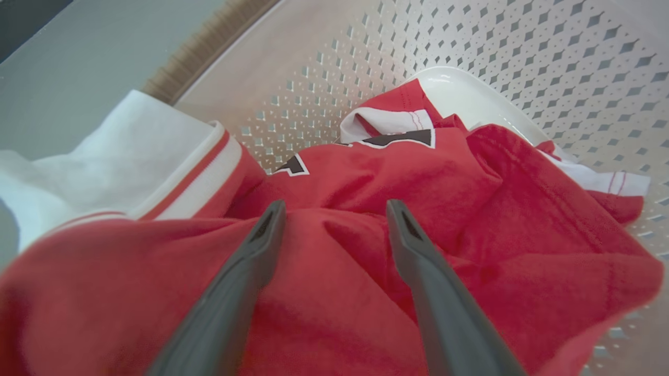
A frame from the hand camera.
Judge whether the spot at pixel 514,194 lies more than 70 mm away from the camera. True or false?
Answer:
true
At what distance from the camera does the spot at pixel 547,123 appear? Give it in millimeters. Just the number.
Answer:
210
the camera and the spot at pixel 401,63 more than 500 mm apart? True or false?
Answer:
false
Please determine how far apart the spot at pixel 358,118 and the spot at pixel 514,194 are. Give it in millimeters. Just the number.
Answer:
125
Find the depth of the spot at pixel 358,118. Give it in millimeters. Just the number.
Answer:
207
